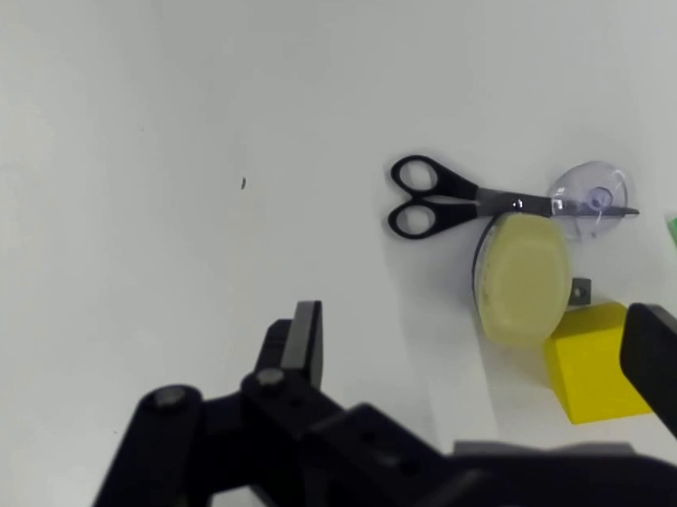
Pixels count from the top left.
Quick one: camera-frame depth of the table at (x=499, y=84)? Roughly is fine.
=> 13 inches
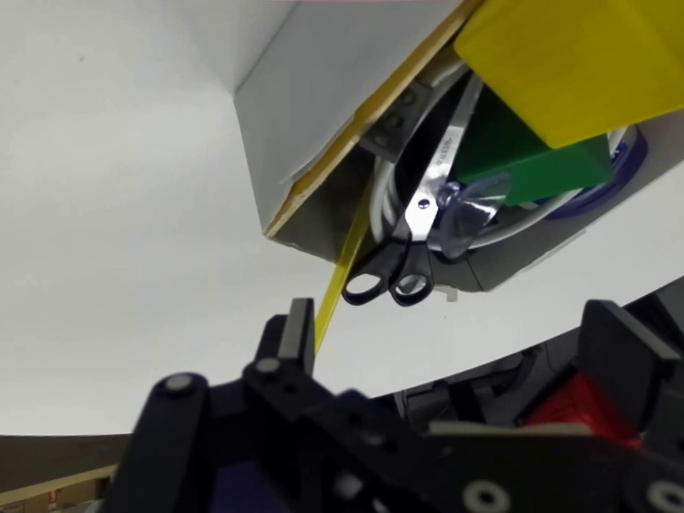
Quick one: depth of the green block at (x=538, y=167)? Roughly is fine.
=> 8 inches
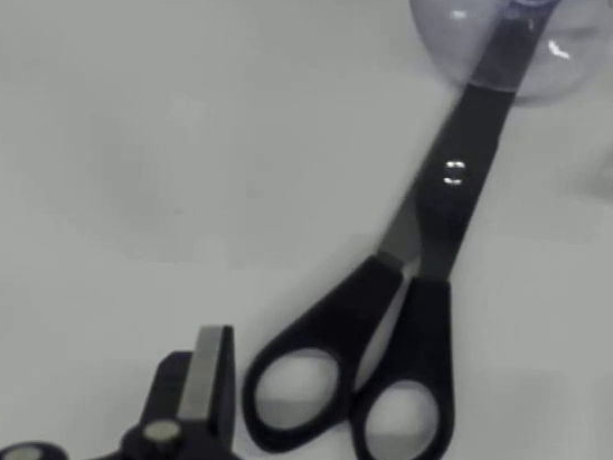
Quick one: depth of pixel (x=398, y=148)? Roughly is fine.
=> 7 inches
